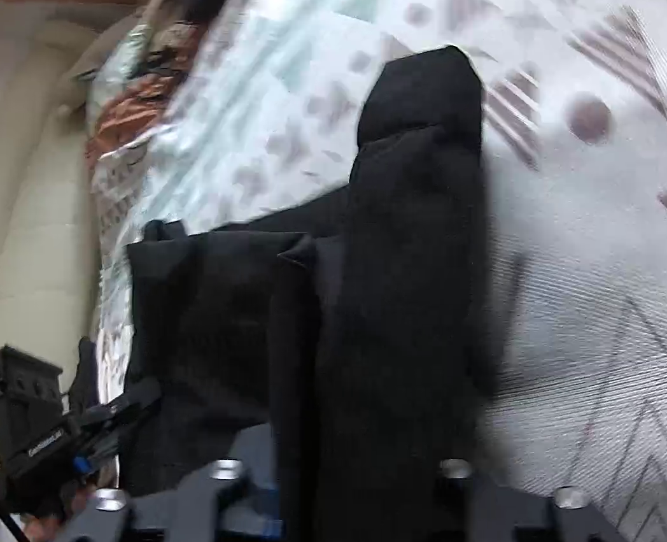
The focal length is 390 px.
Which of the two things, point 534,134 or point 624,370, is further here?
point 534,134

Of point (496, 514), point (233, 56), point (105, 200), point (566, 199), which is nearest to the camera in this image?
point (496, 514)

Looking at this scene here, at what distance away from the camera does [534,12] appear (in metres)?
0.10

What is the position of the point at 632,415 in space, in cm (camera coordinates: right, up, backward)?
(6.6, -3.1, -6.3)

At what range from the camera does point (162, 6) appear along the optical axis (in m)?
0.91

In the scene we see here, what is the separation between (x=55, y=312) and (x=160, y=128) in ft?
2.28

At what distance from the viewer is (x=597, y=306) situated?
0.08 metres

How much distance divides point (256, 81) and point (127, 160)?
2.399 ft

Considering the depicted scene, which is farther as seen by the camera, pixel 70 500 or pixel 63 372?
pixel 63 372

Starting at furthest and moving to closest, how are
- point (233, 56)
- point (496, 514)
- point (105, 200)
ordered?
point (105, 200), point (233, 56), point (496, 514)

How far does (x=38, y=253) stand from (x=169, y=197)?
0.86 m

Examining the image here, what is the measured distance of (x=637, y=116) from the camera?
7.3 centimetres

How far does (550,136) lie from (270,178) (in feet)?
0.59

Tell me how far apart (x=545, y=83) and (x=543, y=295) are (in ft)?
0.22

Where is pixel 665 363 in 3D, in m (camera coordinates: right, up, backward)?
(0.071, -0.019, -0.060)

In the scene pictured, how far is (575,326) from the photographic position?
3.18 inches

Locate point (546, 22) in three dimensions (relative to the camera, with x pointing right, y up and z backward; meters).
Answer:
(0.072, 0.086, -0.099)

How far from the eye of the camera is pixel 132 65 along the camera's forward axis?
0.90m

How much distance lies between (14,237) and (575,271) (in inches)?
57.51

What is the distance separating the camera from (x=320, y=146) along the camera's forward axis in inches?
7.91

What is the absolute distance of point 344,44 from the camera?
0.688 feet

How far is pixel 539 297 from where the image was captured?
9.1 centimetres

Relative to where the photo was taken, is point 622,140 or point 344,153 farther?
point 344,153
